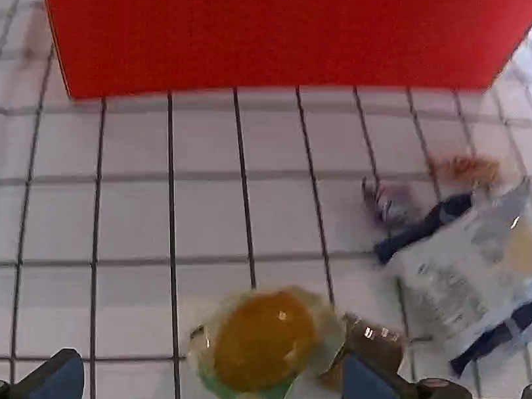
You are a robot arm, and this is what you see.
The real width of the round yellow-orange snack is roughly 45mm.
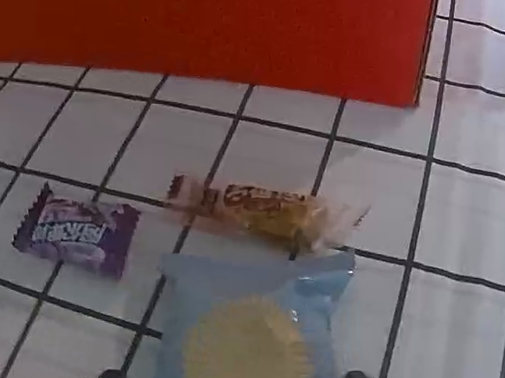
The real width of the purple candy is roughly 21mm.
